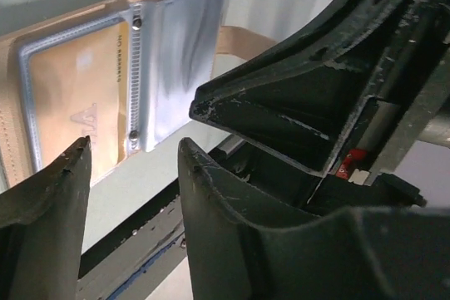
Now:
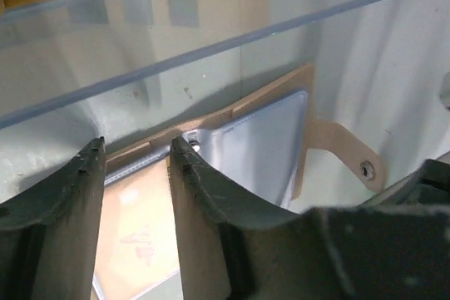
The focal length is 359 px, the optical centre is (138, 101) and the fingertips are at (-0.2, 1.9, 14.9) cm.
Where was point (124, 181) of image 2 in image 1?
[82, 39]
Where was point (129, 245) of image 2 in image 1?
[77, 126]
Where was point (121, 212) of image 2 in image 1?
[76, 78]
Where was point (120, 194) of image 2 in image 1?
[77, 55]
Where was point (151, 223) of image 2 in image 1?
[99, 102]
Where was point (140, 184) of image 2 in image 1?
[96, 49]
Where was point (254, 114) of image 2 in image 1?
out of view
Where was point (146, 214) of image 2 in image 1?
[96, 92]
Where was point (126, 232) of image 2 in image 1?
[76, 108]
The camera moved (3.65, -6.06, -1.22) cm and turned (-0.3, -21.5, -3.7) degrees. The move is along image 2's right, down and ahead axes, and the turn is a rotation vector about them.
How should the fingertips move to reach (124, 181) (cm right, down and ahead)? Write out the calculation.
In image 1: (82, 39)
Lens distortion: small
Corrected for the turn = (82, 39) rotated by (0.3, 21.5, 3.7) degrees = (223, 37)
Disparity in y = 37 - 181 = -144 px
Pixels from centre = 37 - 101 = -64 px
Depth = (focal length * move down - pixels from centre * move ahead) / disparity = (359 * (-6.06) - (-64) * (-1.22)) / (-144) = (-2175.54 - 78.08) / (-144) = -2253.62 / (-144) = 15.7 cm
Right of the camera = (x - centre x) * depth / focal length = (124 - 138) * 15.7 / 359 = -0.6 cm
Down from the camera = (y - centre y) * depth / focal length = (181 - 101) * 15.7 / 359 = 3.5 cm
From the fingertips = (right, down, depth) - fingertips = (-0.6, 3.5, 15.7) - (-0.2, 1.9, 14.9) = (-0.4, 1.6, 0.8) cm
Is that point where the fingertips would close? maybe
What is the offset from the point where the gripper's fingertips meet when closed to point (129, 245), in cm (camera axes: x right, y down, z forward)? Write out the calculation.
In image 1: (77, 126)
Lens distortion: small
Corrected for the turn = (77, 126) rotated by (0.3, 21.5, 3.7) degrees = (212, 125)
Disparity in y = 125 - 245 = -120 px
Pixels from centre = 125 - 101 = 24 px
Depth = (focal length * move down - pixels from centre * move ahead) / disparity = (359 * (-6.06) - 24 * (-1.22)) / (-120) = (-2175.54 - (-29.28)) / (-120) = -2146.26 / (-120) = 17.9 cm
Right of the camera = (x - centre x) * depth / focal length = (129 - 138) * 17.9 / 359 = -0.4 cm
Down from the camera = (y - centre y) * depth / focal length = (245 - 101) * 17.9 / 359 = 7.2 cm
From the fingertips = (right, down, depth) - fingertips = (-0.4, 7.2, 17.9) - (-0.2, 1.9, 14.9) = (-0.2, 5.3, 3.0) cm
Is that point where the fingertips would close? no
